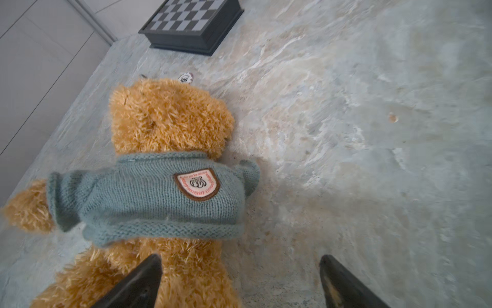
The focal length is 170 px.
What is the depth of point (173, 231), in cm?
11.9
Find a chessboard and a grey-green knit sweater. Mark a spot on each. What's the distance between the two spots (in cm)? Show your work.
Chessboard: at (188, 26), depth ≈ 34.8 cm
Grey-green knit sweater: at (135, 199), depth ≈ 13.0 cm
Gap across the image ≈ 28.7 cm
Depth gap = 34.8 − 13.0 = 21.8 cm
Total distance = √(gap across the image² + depth gap²) = √(28.7² + 21.8²) = 36.0 cm
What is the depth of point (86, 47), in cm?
59.8
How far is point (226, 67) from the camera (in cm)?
31.1
